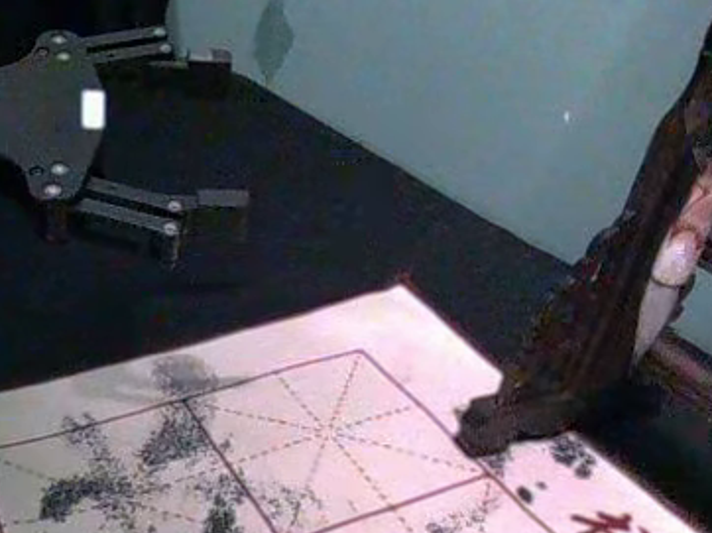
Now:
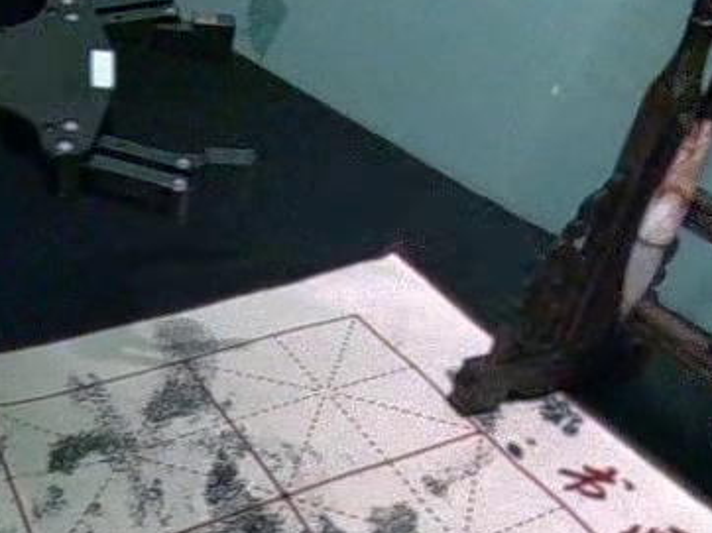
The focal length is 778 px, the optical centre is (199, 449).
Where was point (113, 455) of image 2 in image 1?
[106, 501]
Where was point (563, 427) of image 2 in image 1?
[575, 470]
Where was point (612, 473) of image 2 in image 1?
[627, 519]
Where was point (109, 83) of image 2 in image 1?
[99, 124]
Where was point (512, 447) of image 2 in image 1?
[521, 491]
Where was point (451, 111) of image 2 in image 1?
[459, 136]
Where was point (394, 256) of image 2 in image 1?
[400, 288]
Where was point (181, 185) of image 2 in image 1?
[173, 229]
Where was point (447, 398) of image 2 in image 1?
[454, 438]
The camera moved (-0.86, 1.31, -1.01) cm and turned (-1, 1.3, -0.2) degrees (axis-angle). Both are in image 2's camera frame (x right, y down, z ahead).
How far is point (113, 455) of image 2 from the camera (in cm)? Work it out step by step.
Match in image 1: (106, 501)
Lens distortion: small
Without the rotation = (106, 501) rotated by (1, -1.3, 0.2) degrees = (88, 487)
Parallax in y = 487 − 455 = 32 px
Pixels from centre = 487 − 449 = 38 px
Depth = (focal length × move down − pixels from centre × move ahead) ÷ parallax = (778 × 1.31 − 38 × (-1.01)) ÷ 32 = (1019.18 − (-38.38)) ÷ 32 = 1057.56 ÷ 32 = 33.0 cm
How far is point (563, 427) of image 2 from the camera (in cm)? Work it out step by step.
Match in image 1: (575, 470)
Lens distortion: small
Without the rotation = (575, 470) rotated by (1, -1.3, 0.2) degrees = (553, 458)
Parallax in y = 458 − 427 = 31 px
Pixels from centre = 458 − 449 = 9 px
Depth = (focal length × move down − pixels from centre × move ahead) ÷ parallax = (778 × 1.31 − 9 × (-1.01)) ÷ 31 = (1019.18 − (-9.09)) ÷ 31 = 1028.27 ÷ 31 = 33.2 cm
